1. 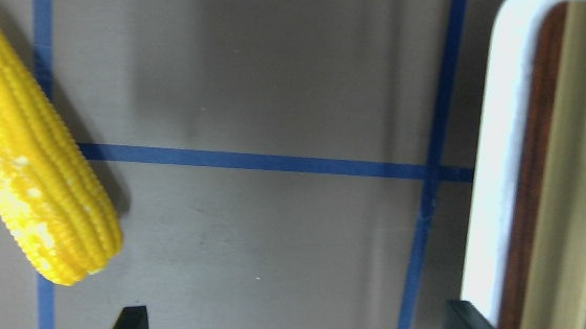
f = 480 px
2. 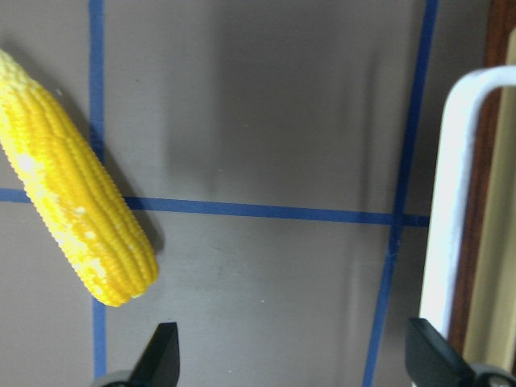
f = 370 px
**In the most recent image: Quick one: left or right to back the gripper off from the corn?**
right

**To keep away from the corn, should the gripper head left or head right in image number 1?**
right

